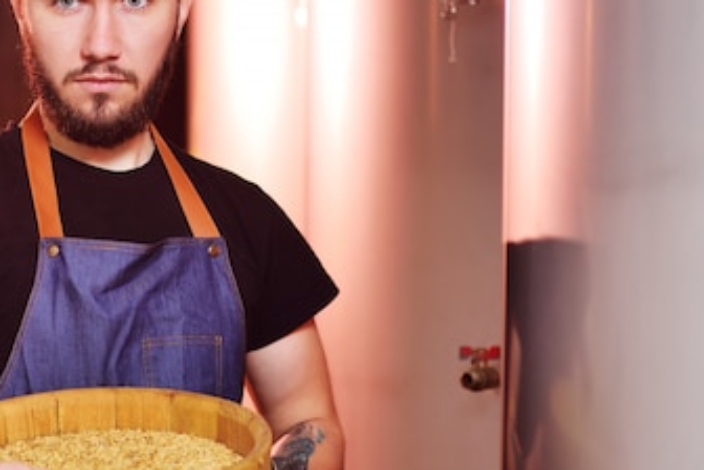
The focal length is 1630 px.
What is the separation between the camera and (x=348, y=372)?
3.19 meters

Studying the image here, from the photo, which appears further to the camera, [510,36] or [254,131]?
[254,131]

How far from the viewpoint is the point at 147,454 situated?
66.1 inches

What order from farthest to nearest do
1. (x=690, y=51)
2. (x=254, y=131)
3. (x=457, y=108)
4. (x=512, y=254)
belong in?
1. (x=254, y=131)
2. (x=457, y=108)
3. (x=512, y=254)
4. (x=690, y=51)

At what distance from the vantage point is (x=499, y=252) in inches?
118

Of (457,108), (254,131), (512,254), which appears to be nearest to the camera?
(512,254)

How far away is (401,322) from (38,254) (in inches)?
51.4

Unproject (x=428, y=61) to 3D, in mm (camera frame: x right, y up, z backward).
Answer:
(140, 317, -3010)

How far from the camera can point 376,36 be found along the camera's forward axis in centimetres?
308

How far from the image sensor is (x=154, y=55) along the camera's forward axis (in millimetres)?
1940

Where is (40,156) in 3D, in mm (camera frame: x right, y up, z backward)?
(-379, 96, -1963)

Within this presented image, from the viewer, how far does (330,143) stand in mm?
3201

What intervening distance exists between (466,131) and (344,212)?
32cm

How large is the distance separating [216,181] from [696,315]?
67 centimetres

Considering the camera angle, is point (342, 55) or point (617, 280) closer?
point (617, 280)

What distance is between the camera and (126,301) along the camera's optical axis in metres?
1.94

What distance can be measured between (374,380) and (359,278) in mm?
201

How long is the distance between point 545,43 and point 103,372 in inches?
25.5

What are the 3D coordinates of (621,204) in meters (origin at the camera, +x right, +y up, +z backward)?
(0.30, 0.03, -1.82)

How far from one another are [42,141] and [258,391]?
438 millimetres

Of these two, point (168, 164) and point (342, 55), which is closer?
point (168, 164)

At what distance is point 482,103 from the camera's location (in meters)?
2.97

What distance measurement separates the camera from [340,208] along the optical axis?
3.19 m
